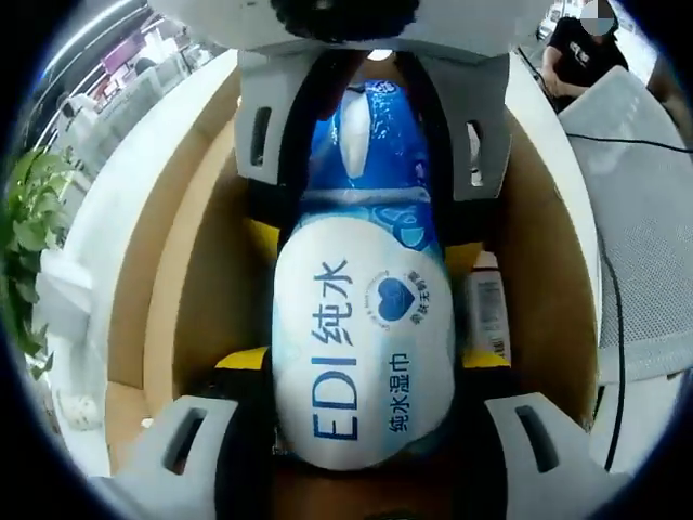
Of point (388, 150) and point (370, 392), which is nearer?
point (370, 392)

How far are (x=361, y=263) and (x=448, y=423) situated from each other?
0.077 meters

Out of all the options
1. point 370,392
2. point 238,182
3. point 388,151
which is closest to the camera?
point 370,392

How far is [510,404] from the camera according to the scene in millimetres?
48

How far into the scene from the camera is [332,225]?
0.098 metres

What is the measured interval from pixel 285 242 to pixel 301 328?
46 millimetres

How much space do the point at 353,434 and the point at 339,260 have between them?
71 mm

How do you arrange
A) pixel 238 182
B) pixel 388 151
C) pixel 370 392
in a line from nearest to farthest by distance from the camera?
1. pixel 370 392
2. pixel 238 182
3. pixel 388 151

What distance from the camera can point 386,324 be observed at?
8.2cm

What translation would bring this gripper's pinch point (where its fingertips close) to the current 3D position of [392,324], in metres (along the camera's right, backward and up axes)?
(0.016, 0.042, 0.023)

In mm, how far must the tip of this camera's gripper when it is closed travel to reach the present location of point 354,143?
114

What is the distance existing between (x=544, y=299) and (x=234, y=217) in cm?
15.9

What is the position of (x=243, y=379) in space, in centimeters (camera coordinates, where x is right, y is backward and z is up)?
(-4.2, -6.8, -4.8)

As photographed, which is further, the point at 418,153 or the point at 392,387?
the point at 418,153

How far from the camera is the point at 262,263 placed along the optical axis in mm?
120

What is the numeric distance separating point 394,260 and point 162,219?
8.50 inches

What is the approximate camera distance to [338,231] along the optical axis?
0.320 feet

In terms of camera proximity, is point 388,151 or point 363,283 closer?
point 363,283

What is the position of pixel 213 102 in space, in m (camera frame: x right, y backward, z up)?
(-0.161, -0.181, 0.167)

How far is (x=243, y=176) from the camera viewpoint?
0.091 m

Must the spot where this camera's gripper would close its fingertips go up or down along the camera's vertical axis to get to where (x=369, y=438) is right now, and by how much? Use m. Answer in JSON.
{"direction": "down", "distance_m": 0.020}

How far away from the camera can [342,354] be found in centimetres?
7.9

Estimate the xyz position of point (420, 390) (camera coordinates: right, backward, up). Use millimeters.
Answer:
(24, -73, -52)

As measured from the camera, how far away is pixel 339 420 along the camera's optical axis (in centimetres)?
6.8

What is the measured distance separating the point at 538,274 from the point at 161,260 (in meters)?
0.279

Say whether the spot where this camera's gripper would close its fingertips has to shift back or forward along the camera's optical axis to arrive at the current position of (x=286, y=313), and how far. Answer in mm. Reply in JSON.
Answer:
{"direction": "back", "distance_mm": 34}

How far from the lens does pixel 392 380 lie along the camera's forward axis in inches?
2.91
